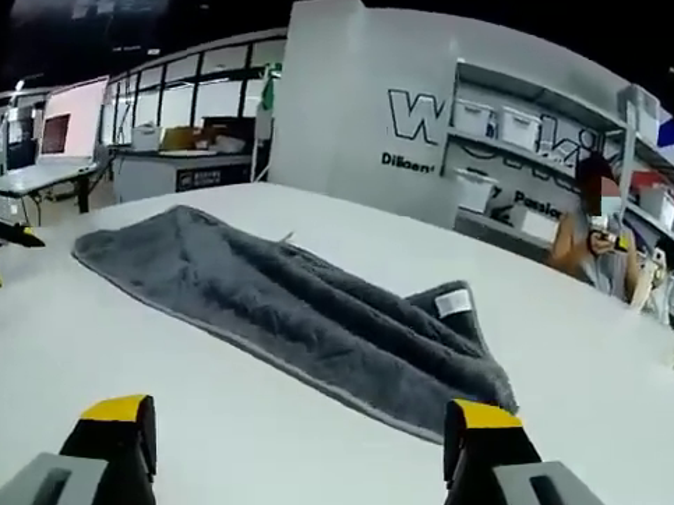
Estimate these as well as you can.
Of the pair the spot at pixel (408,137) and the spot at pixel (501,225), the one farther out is the spot at pixel (408,137).
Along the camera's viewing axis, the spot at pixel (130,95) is 4.1 meters out.
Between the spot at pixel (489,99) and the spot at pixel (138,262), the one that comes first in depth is the spot at pixel (138,262).
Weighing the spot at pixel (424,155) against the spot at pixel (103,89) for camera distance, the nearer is the spot at pixel (103,89).
